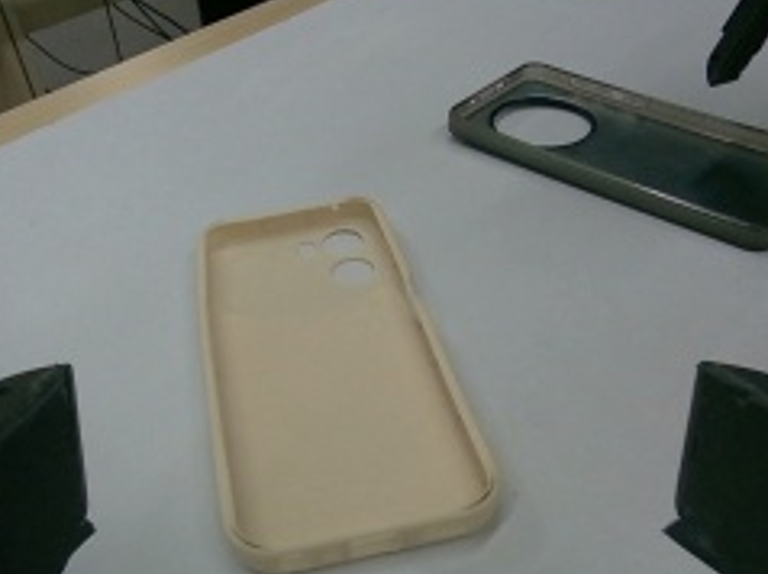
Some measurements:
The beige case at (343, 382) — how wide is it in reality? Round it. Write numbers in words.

three inches

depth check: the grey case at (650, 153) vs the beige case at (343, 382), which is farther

the grey case

